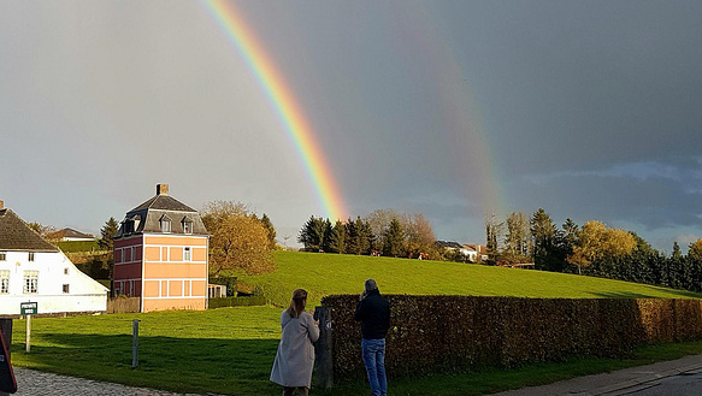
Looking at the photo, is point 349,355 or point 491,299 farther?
point 491,299

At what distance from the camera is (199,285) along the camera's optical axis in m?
68.4

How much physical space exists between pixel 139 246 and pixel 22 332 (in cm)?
3308

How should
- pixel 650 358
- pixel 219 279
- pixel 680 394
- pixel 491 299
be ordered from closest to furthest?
pixel 680 394
pixel 491 299
pixel 650 358
pixel 219 279

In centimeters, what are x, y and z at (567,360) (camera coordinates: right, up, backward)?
(641, -481, -1989)

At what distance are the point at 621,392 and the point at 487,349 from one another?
12.0ft

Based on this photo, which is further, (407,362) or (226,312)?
(226,312)

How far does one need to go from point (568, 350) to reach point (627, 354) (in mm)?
3970

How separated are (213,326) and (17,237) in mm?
29270

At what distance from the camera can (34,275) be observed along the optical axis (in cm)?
5891

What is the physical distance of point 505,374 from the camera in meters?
16.3

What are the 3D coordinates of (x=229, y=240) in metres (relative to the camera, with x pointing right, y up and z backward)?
(-13.63, -4.73, -75.20)

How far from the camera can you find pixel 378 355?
38.5 ft

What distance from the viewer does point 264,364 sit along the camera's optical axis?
19318 mm

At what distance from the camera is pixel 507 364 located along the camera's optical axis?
17565 millimetres

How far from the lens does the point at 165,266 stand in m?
67.4

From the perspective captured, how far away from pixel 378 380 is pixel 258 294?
203 feet

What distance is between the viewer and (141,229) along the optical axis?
68.4 m

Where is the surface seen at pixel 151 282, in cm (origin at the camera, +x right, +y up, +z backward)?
(-1954, -825, -6552)

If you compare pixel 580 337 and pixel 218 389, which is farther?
pixel 580 337

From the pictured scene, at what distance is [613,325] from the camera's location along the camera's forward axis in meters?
22.7

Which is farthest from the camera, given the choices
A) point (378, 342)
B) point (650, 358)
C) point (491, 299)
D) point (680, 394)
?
point (650, 358)

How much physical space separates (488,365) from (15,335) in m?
25.2
